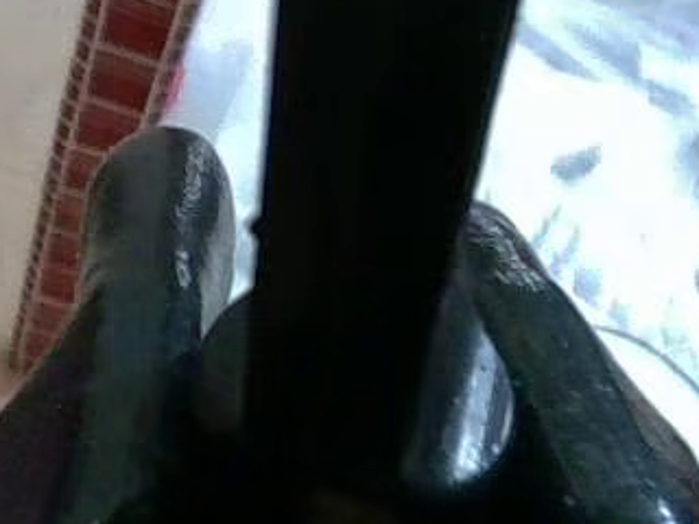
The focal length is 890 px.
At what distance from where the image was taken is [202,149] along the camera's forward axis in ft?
0.319

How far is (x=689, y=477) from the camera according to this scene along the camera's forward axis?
6.7 cm

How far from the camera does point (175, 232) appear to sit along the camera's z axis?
81mm

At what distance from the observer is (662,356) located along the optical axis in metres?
1.263

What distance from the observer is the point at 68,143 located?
0.634 metres

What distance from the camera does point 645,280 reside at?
135.5 centimetres

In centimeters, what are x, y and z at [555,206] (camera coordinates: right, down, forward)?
(30.7, -8.6, 139.3)

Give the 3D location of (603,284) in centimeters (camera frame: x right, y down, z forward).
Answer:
(35.3, 3.0, 131.5)

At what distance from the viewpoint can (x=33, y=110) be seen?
0.617 metres

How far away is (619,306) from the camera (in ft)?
4.249

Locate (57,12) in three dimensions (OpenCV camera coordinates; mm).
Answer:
(-189, -163, 554)

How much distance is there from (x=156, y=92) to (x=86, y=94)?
0.167 ft

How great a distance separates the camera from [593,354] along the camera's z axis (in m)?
0.072
